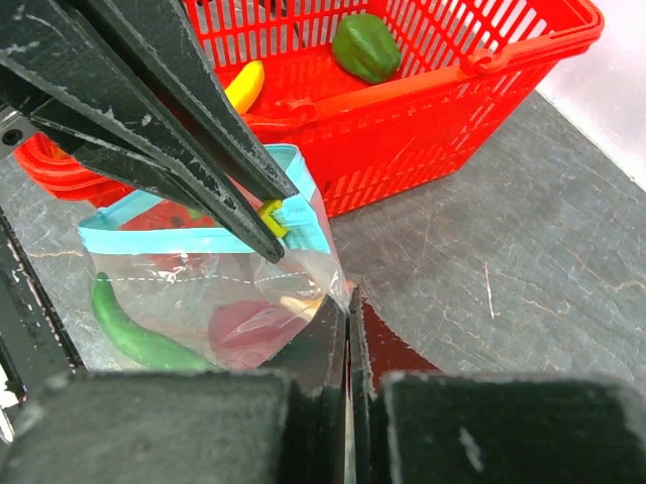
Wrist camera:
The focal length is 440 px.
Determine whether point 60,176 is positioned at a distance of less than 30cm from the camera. yes
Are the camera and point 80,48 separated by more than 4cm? yes
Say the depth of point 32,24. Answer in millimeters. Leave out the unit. 91
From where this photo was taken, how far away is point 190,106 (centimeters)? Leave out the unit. 10.9
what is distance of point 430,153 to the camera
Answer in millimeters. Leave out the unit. 447
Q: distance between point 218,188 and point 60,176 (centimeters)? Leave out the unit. 15.8
